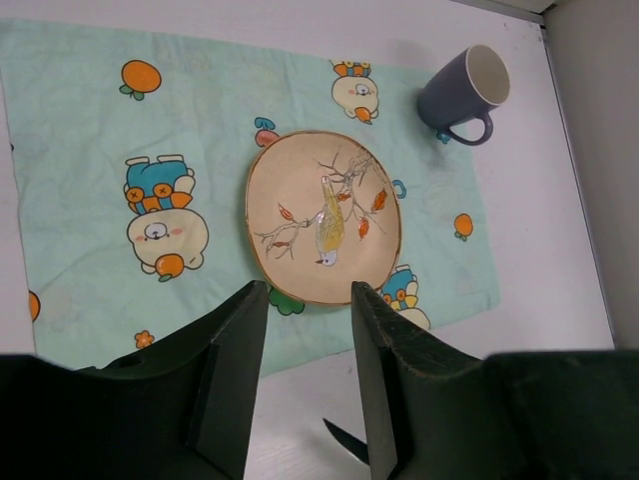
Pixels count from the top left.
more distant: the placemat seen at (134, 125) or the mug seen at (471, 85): The mug
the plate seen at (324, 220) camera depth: 44.6 centimetres
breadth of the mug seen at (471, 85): 9.2 centimetres
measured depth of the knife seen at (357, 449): 40.6 centimetres
